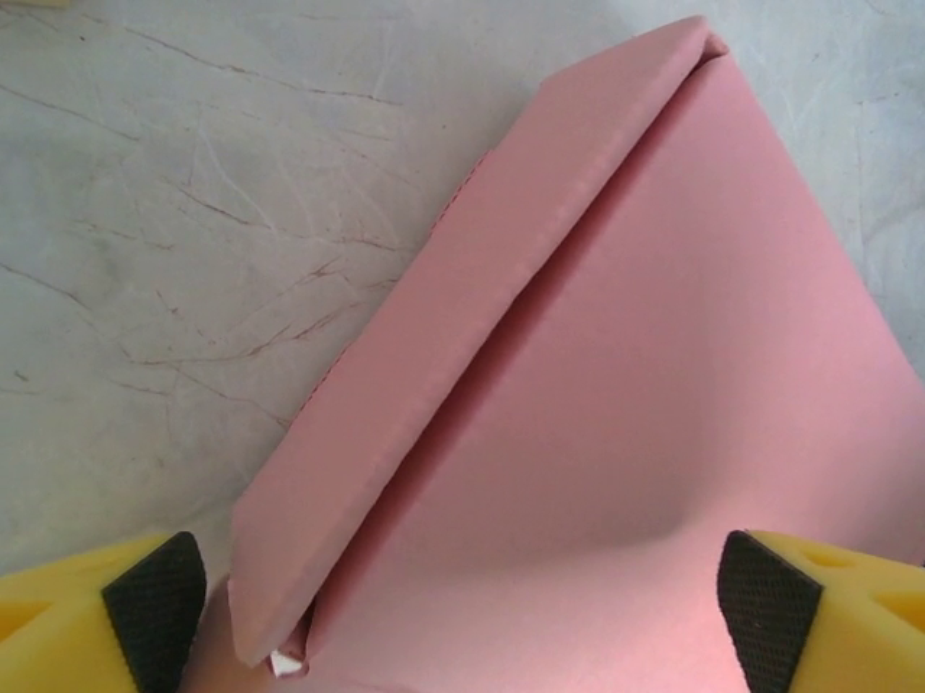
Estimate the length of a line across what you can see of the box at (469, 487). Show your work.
True size: about 12.9 cm
Edge pixels: (207, 641), (852, 265)
Size in pixels = sqrt((852 - 207)^2 + (641 - 265)^2) = 747 px
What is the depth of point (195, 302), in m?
0.097
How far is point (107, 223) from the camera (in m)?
0.089
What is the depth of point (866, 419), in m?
0.119
